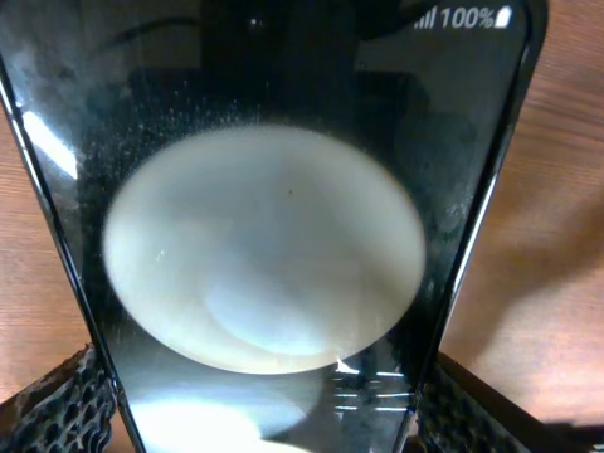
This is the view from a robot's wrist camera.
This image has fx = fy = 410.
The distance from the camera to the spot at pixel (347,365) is 9 centimeters.
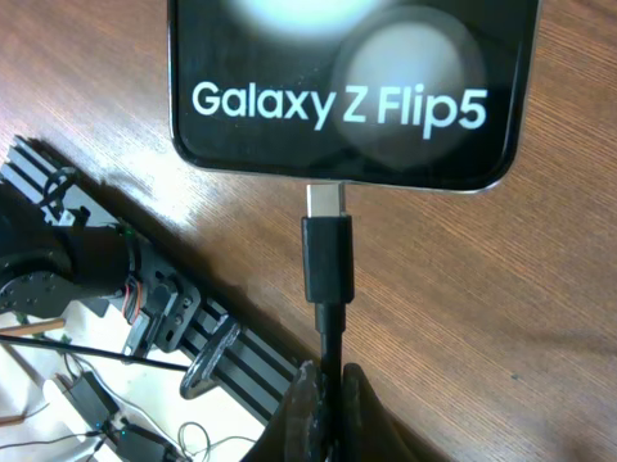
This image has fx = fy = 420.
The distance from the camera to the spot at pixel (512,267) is 28 centimeters.
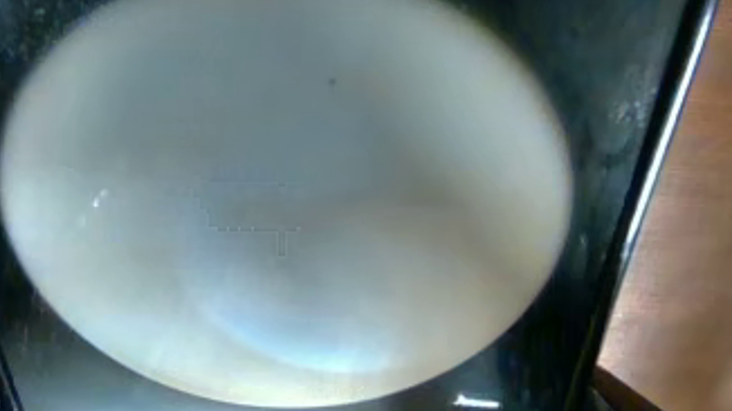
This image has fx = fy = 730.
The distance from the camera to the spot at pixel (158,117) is 7 centimeters.
